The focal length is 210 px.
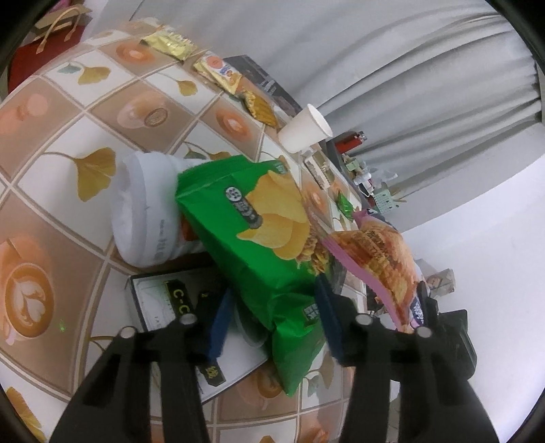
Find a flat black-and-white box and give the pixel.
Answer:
(164, 300)

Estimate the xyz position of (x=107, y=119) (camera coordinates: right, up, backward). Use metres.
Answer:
(-0.151, 0.101, -0.127)

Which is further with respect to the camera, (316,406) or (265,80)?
(265,80)

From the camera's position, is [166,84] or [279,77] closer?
[166,84]

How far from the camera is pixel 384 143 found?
117.9cm

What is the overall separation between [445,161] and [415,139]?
40.9 cm

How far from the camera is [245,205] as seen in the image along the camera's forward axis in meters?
0.110

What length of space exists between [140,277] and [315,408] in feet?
0.770

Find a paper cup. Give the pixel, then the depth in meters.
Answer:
[303, 131], 0.337 meters

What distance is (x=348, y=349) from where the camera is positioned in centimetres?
6.4

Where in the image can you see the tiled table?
(68,136)

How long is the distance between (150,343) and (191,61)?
14.97 inches

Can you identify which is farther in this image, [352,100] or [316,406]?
[352,100]

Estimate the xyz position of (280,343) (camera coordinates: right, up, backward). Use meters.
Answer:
(0.006, -0.074, -0.122)

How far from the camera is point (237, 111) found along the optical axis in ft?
0.985

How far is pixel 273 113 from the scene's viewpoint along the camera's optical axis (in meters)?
0.365

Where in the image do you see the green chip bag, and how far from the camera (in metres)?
[259, 245], 0.104 metres

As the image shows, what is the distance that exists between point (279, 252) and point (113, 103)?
21.2 cm

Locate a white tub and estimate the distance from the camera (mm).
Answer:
[146,211], 78 mm

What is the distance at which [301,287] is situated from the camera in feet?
0.366

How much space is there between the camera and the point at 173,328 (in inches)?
2.76

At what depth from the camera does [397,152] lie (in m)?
1.192
